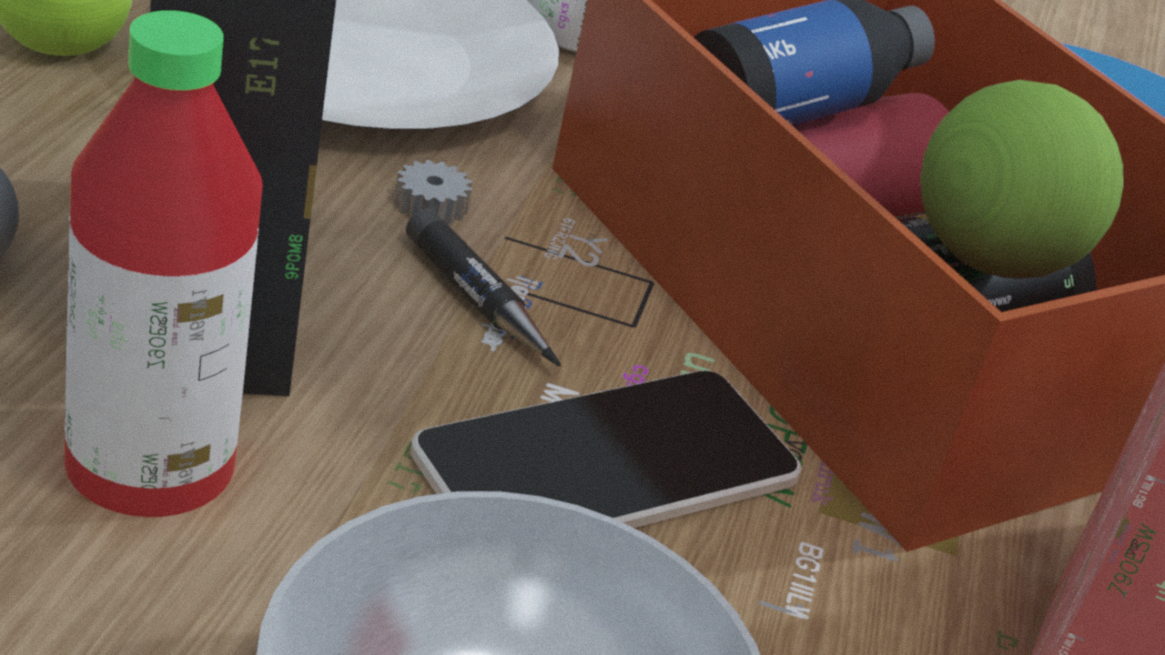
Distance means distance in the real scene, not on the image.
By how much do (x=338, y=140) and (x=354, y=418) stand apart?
0.220m

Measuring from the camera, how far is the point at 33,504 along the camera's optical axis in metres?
0.665

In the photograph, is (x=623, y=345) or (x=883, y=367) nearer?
(x=883, y=367)

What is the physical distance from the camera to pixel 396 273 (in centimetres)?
82.7

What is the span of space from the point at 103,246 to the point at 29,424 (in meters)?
0.129

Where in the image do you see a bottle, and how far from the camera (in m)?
(822, 55), 0.834 m

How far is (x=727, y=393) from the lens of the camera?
2.579ft

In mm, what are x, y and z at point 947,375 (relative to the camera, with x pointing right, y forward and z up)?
(143, 696, -19)

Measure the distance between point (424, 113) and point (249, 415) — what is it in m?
0.258

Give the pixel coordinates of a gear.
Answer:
(433, 190)

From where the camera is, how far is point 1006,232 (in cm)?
72.1

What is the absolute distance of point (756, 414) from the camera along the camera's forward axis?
778mm

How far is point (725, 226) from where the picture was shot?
0.805 meters

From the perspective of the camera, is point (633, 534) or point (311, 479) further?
point (311, 479)

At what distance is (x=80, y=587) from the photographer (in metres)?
0.636

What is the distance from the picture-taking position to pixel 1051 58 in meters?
0.882

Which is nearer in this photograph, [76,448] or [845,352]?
[76,448]

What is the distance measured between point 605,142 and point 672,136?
58 millimetres

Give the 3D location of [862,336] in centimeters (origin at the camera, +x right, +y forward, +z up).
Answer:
(11.6, 73.6, -0.4)
